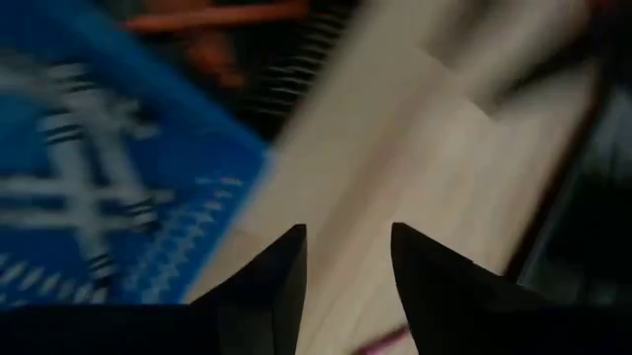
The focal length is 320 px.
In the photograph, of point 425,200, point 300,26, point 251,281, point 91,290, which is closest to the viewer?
point 251,281

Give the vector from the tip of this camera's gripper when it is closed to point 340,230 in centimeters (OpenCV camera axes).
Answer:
(0.5, 2.1, 13.7)

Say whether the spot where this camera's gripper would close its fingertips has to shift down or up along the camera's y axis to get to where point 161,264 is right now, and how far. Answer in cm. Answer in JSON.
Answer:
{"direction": "down", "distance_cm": 2.1}

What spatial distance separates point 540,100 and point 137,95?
41.2 centimetres

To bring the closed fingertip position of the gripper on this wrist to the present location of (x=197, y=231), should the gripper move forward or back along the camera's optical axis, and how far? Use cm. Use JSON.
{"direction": "forward", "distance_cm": 3.7}

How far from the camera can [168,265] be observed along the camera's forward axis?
0.145 metres

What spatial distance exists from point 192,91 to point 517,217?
0.411 m

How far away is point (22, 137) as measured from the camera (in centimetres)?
13.3

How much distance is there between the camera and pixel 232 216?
138 mm

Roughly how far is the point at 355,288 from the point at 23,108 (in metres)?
0.237

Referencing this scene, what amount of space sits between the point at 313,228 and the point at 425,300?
15.8cm

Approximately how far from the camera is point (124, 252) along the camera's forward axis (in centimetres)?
16.0

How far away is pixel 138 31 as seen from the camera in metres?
0.149

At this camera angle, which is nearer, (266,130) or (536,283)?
(266,130)

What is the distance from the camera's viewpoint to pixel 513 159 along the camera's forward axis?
0.362 meters

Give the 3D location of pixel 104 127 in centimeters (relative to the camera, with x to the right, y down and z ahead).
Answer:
(-9.6, -2.3, 14.2)

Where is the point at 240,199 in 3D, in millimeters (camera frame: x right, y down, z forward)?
(-34, 9, 139)

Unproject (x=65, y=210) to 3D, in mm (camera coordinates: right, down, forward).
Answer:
(-114, 14, 143)

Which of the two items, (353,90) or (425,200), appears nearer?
(353,90)

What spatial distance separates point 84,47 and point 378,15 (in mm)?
181

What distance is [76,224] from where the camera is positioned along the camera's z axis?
147 mm

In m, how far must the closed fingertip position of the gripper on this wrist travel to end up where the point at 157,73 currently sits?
0.088

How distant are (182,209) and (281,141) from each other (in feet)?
0.244

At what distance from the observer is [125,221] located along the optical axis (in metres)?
0.155

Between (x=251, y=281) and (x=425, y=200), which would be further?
(x=425, y=200)

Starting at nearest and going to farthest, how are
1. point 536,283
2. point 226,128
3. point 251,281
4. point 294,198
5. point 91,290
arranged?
point 251,281 → point 226,128 → point 91,290 → point 294,198 → point 536,283

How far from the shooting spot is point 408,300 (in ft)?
0.289
